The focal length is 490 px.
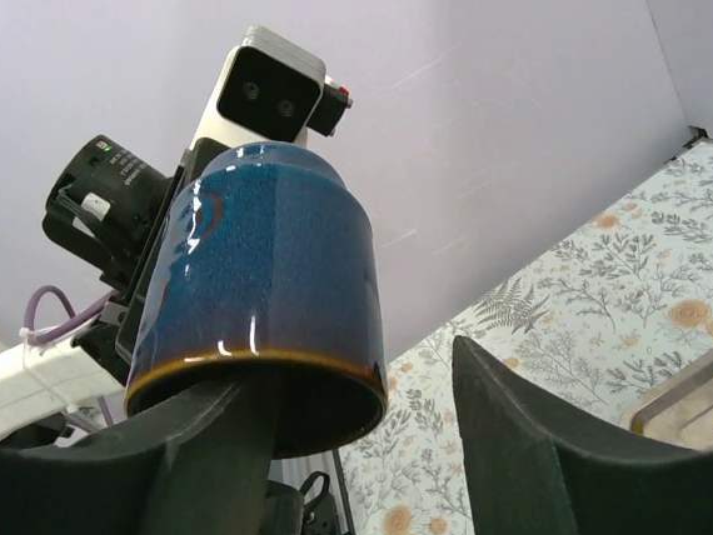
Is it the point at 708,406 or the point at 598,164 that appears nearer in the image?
the point at 708,406

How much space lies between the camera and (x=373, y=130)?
0.684m

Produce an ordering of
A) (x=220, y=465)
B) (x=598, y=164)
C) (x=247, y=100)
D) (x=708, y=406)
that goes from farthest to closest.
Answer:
(x=598, y=164)
(x=708, y=406)
(x=247, y=100)
(x=220, y=465)

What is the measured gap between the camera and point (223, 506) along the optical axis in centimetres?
9.0

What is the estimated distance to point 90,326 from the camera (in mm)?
341

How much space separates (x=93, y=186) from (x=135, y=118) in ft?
1.294

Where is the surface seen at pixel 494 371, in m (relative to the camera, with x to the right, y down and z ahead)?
(0.031, 0.024, 0.109)

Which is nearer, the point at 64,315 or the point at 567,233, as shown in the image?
the point at 64,315

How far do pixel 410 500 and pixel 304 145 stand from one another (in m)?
0.463

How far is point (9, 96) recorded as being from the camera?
23.32 inches

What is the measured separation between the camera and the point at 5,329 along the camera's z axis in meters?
0.697

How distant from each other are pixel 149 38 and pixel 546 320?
607 millimetres

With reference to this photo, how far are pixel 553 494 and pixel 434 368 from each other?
2.177 ft

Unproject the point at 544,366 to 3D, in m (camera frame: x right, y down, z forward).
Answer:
(0.232, 0.122, 0.593)

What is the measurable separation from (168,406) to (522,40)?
2.375ft

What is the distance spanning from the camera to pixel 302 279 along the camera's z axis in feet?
0.387

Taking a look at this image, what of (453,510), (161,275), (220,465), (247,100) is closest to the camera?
(220,465)

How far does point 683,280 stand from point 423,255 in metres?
0.352

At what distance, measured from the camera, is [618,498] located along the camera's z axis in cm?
4.8

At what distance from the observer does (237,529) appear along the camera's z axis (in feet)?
0.320

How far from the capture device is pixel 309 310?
0.113m

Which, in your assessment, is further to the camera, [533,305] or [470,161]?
[470,161]

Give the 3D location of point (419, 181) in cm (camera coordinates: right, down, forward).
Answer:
(9.3, -12.6, 72.5)
